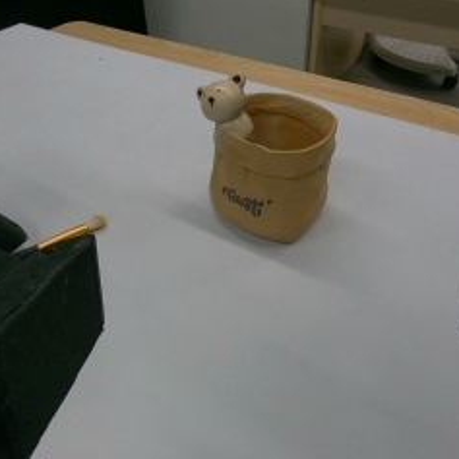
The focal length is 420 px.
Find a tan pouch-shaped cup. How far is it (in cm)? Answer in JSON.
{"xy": [275, 169], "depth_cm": 24.8}
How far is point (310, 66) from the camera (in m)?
1.54
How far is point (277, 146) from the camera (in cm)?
30.9
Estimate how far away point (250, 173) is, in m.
0.26
